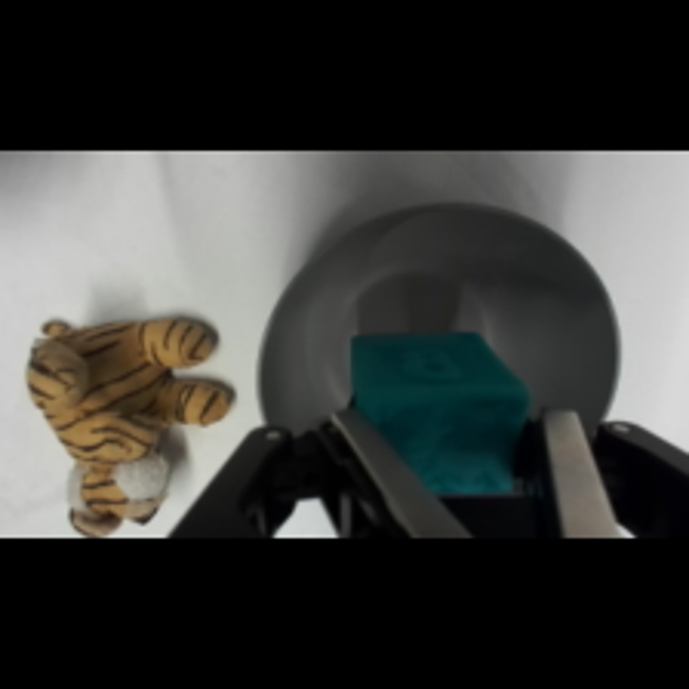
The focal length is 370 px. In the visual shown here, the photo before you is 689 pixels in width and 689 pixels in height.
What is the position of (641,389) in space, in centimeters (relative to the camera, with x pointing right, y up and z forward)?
(19.4, -2.6, 24.4)

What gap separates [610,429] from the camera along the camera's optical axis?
10.6 centimetres

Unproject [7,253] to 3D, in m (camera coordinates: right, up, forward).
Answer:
(-0.202, 0.057, 0.222)

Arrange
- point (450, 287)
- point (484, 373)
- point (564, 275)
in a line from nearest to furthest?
point (484, 373) → point (564, 275) → point (450, 287)

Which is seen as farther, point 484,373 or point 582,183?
point 582,183

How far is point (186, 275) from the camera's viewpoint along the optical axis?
224 mm

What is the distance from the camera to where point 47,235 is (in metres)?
0.218

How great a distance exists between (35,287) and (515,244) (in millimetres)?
276

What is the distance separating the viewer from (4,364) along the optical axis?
247 mm

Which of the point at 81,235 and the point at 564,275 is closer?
the point at 564,275

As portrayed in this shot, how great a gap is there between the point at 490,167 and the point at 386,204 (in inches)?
2.31

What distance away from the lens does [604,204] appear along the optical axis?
0.206 meters

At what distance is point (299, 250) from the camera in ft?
0.715

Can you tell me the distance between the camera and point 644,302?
0.225 m

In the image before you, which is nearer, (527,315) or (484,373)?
(484,373)

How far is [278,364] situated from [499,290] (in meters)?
0.132

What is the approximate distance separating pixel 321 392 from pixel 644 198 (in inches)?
8.36

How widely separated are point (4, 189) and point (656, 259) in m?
0.375

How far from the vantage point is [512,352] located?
0.224 metres

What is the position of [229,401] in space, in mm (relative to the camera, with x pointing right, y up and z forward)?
(-76, -34, 243)

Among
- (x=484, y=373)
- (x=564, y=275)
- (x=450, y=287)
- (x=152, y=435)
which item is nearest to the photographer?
(x=484, y=373)

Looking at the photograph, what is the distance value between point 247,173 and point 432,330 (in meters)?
0.139

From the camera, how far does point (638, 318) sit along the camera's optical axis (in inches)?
8.97
